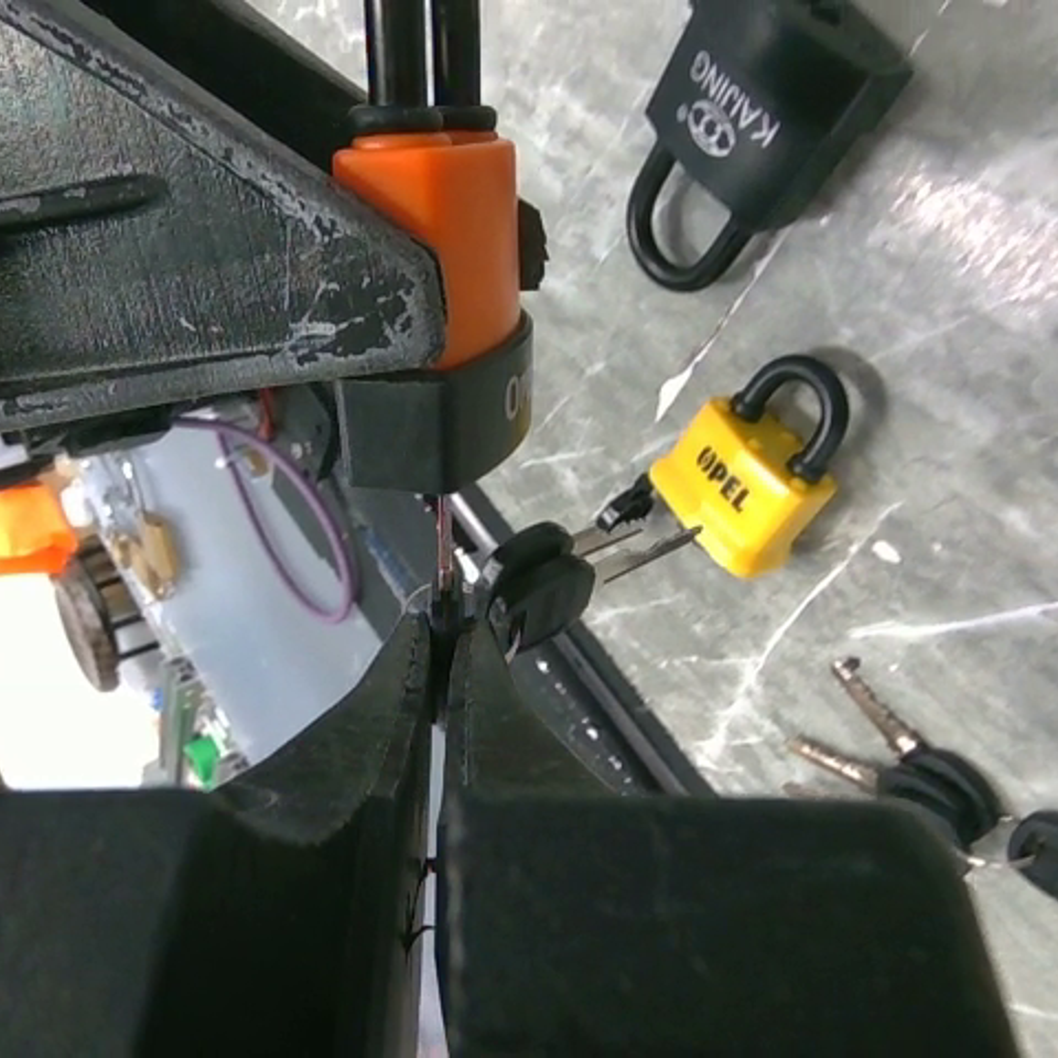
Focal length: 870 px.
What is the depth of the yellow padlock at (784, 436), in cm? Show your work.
Actual size ~ 6.3 cm
Endpoints: (697, 539), (837, 375)
Size in pixels = sqrt((837 - 697)**2 + (539 - 375)**2) = 216 px
Depth = focal length * actual size / size in pixels = 870 * 6.3 / 216 = 25.4 cm
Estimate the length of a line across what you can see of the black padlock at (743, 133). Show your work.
Actual size ~ 5.3 cm
Endpoints: (666, 68), (814, 194)
Size in pixels = sqrt((814 - 666)**2 + (194 - 68)**2) = 194 px
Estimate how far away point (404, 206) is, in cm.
9.8
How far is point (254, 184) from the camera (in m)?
0.10
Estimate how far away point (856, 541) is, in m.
0.26
